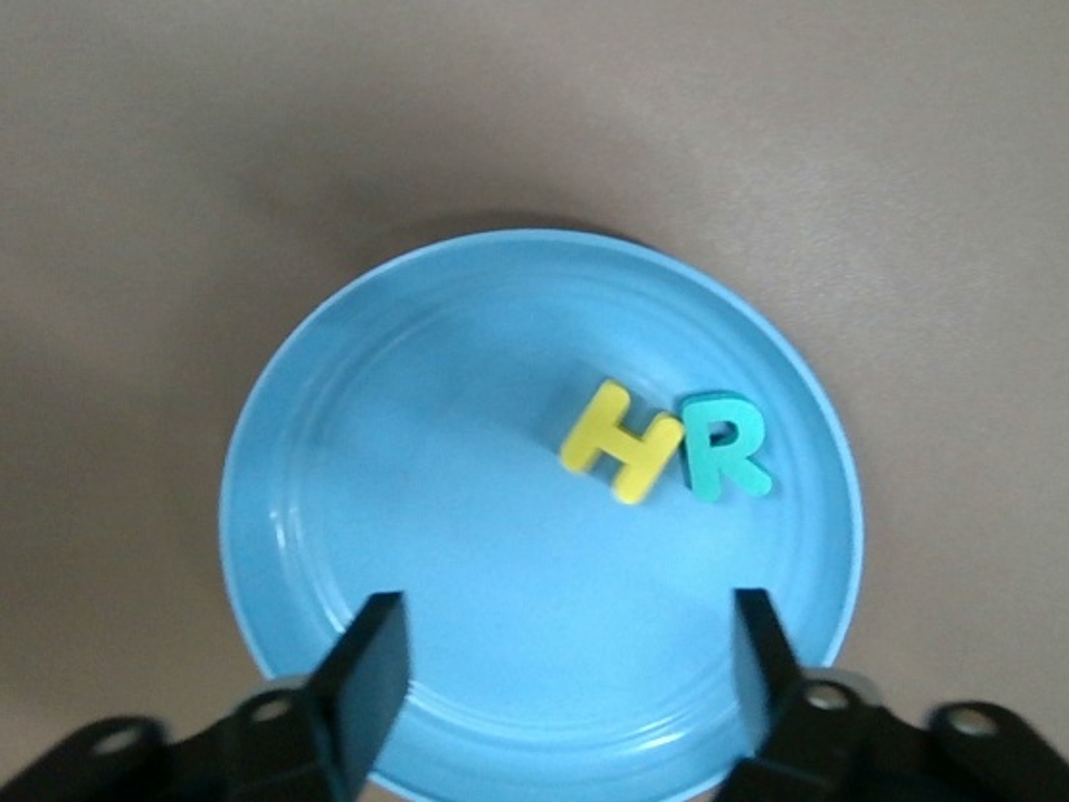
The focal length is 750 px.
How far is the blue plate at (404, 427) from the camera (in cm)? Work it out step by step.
Physical span ≈ 19.3 cm
Opposite edges: (222, 516), (860, 516)
Apparent span = 860 - 222 = 638 px
Depth = focal length * physical span / apparent span = 750 * 19.3 / 638 = 22.7 cm
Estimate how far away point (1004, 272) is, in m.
0.235
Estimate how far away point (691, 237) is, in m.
0.234
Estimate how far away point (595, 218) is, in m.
0.233
